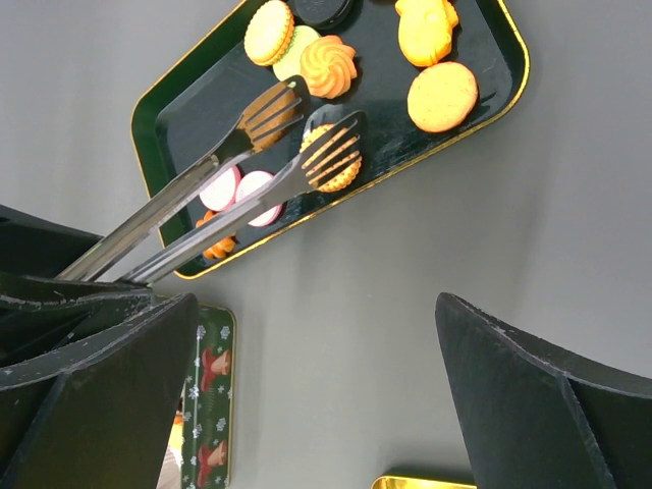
Q1. how far is the ridged orange cookie seen at 341,171 from the point at 580,442 in real life
A rough figure will do.
A1. Roughly 22 cm.

Q2. Need depth of the ridged orange cookie seen at 341,171 from the camera. A rough figure will do.
A2. Roughly 26 cm.

Q3. What's the range from the camera to the point at 382,266? A rough figure will do.
A3. Roughly 28 cm.

Q4. Order the point at 375,25 and the point at 548,217 by distance to the camera: which is closest?
A4. The point at 548,217.

Q5. Determine the additional camera distance of the point at 645,216 over the point at 580,442. A rough figure will do.
A5. Roughly 14 cm.

